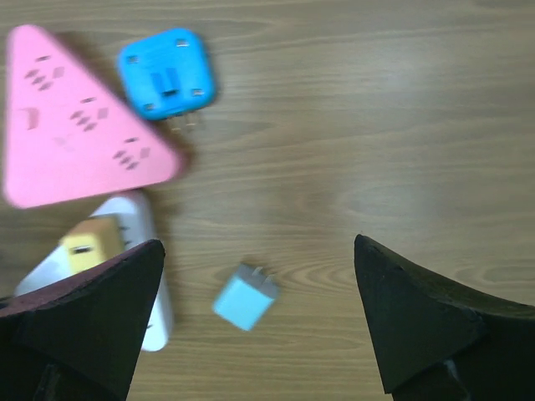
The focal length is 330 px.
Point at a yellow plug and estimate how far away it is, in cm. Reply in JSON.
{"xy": [94, 241], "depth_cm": 22.4}
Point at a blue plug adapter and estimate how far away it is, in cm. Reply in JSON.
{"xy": [165, 74], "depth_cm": 24.5}
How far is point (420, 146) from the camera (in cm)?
25.8
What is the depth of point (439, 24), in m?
0.233
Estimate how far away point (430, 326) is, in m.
0.079
